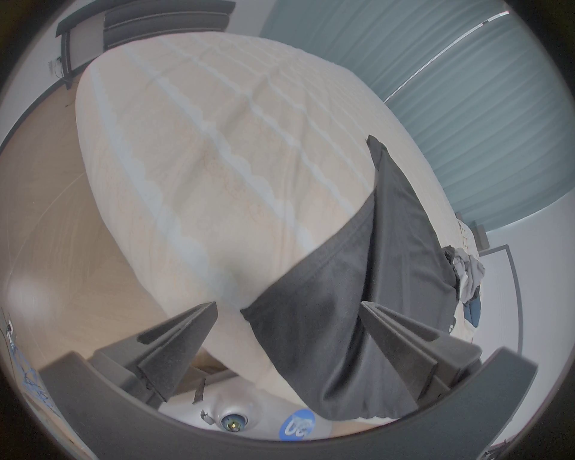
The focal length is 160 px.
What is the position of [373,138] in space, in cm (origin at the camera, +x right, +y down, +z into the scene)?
(17.9, -18.9, 26.7)

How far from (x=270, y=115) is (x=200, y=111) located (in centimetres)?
8.3

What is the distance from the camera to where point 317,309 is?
0.12 metres

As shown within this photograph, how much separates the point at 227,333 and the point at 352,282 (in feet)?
0.38

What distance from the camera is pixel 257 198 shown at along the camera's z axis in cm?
12.6

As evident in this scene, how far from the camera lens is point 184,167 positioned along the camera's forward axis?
0.342ft

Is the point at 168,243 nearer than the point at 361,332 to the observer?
Yes

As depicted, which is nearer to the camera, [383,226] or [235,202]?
[235,202]

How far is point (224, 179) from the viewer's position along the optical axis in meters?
0.12

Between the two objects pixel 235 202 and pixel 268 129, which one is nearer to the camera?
pixel 235 202

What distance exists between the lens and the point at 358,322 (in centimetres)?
12.8

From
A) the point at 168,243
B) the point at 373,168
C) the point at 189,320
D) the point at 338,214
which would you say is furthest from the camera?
the point at 373,168

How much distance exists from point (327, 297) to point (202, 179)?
0.455 ft

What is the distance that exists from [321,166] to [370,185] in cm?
9.8

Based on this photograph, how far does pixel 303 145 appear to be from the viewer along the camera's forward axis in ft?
0.57

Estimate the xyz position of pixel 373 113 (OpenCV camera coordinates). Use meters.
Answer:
(0.305, -0.408, 0.420)

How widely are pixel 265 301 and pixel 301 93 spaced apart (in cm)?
31.5

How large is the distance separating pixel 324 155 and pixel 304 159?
38 mm

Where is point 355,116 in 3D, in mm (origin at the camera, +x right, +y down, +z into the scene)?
(165, -272, 302)

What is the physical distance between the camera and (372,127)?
1.092 ft

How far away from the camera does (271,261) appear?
0.380 ft

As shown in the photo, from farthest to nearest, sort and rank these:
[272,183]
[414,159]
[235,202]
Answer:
[414,159] > [272,183] > [235,202]

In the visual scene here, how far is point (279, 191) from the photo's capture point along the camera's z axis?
13.7cm
